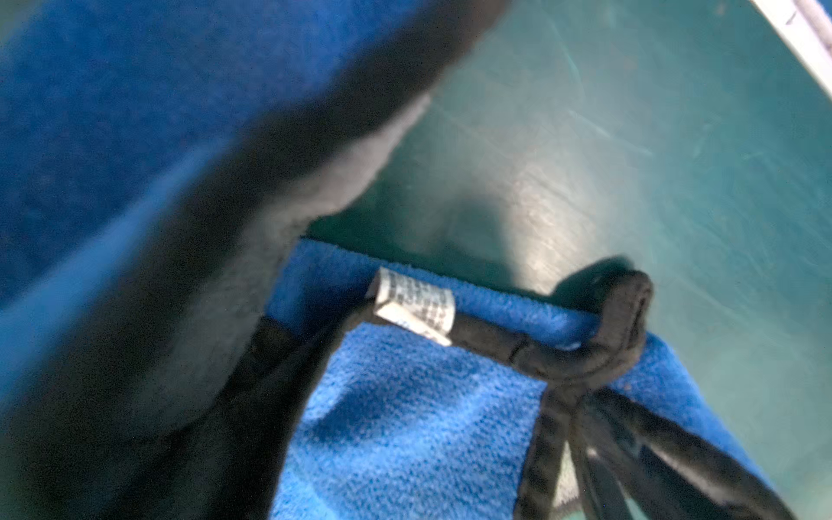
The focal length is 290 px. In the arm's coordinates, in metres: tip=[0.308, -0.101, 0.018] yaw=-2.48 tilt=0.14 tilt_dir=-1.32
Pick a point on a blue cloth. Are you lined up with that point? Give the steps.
Blue cloth: at (414, 432)
Where the gripper would land: (417, 407)
Error right in the picture ≈ -0.001 m
Error up in the picture ≈ -0.007 m
Picture right, in the arm's axes = (cos(yaw), sin(yaw)) = (cos(-2.48), sin(-2.48)) = (-0.789, -0.614)
Picture up, in the arm's axes = (-sin(yaw), cos(yaw)) = (0.614, -0.789)
Move = error right · picture right + error up · picture up = -0.001 · (-0.789, -0.614) + (-0.007) · (0.614, -0.789) = (-0.004, 0.006) m
Target = tip + move = (0.308, -0.101) + (-0.004, 0.006) = (0.304, -0.095) m
Length of the move = √((-0.004)² + 0.006²) = 0.007 m
Lined up (within 0.02 m)? 0.007 < 0.02, so yes
